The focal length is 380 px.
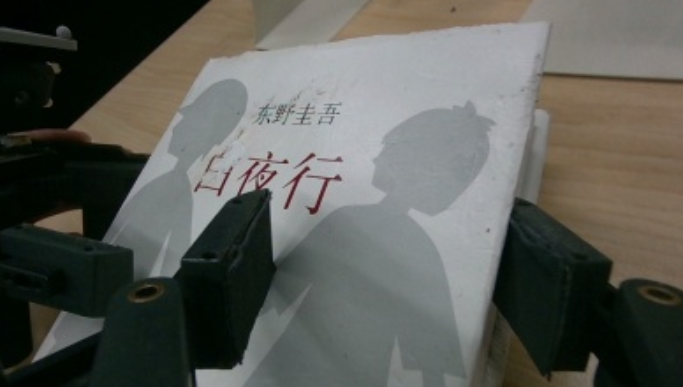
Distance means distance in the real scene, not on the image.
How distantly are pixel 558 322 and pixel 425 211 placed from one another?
0.112 ft

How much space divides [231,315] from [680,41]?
20.2 centimetres

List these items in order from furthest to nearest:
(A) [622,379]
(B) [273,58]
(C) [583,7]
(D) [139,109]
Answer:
1. (D) [139,109]
2. (C) [583,7]
3. (B) [273,58]
4. (A) [622,379]

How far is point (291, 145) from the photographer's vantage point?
11.2cm

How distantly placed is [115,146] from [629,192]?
9.45 inches

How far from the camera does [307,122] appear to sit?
11.6cm

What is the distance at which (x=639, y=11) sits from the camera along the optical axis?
0.175m

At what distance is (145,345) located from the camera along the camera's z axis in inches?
1.96

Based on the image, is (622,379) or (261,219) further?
(261,219)

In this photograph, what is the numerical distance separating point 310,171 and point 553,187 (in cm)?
10.4

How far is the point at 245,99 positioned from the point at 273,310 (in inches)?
3.44

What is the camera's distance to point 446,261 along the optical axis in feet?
0.262

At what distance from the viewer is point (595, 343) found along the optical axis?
6.5 cm

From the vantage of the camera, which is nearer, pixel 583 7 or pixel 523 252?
pixel 523 252

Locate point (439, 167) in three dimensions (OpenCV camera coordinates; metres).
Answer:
(0.023, -0.006, 0.090)

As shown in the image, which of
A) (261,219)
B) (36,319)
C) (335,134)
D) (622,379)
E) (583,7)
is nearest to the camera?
(622,379)

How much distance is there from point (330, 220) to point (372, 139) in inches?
0.98

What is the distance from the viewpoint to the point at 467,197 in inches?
3.30

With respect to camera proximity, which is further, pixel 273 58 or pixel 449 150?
pixel 273 58

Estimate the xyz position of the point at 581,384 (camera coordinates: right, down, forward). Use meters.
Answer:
(0.069, 0.055, 0.108)

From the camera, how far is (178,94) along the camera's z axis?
0.369m

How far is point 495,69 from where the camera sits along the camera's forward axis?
9.5cm

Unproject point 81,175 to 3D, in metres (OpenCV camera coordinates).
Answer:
(-0.125, -0.009, 0.183)
